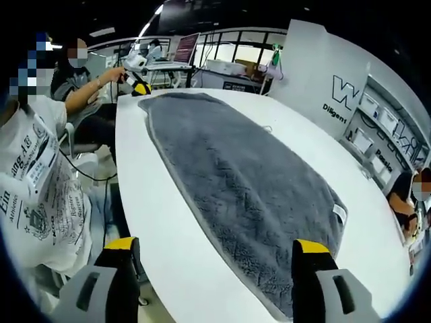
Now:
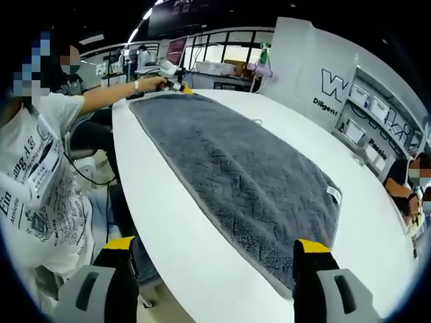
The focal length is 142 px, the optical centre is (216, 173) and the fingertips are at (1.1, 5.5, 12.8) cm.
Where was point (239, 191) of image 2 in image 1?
[244, 210]
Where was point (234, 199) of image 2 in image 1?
[237, 219]
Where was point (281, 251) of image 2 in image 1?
[281, 277]
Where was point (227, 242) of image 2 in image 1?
[227, 266]
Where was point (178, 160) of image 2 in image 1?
[181, 170]
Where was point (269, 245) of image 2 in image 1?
[269, 272]
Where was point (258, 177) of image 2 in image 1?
[265, 194]
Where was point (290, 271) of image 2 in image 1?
[287, 297]
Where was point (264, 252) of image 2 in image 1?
[263, 278]
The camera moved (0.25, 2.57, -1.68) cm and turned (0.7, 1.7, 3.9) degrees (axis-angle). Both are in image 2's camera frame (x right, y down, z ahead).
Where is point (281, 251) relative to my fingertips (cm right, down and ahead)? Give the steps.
In image 1: (281, 277)
Lens distortion: too large to triangulate
Depth by eye ≈ 14.8 cm
Right of the camera ≈ 8.4 cm
Down from the camera ≈ 10.0 cm
Offset = (right, down, depth) − fingertips = (8.4, 10.0, 14.8) − (1.1, 5.5, 12.8) = (7.3, 4.5, 2.0) cm
Would the fingertips close on that exact spot? no
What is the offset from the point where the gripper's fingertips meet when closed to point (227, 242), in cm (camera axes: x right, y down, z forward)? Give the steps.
In image 1: (227, 266)
Lens distortion: too large to triangulate
Depth by eye ≈ 15.9 cm
Right of the camera ≈ 1.5 cm
Down from the camera ≈ 8.5 cm
Offset = (right, down, depth) − fingertips = (1.5, 8.5, 15.9) − (1.1, 5.5, 12.8) = (0.4, 3.0, 3.1) cm
Would the fingertips close on that exact spot? no
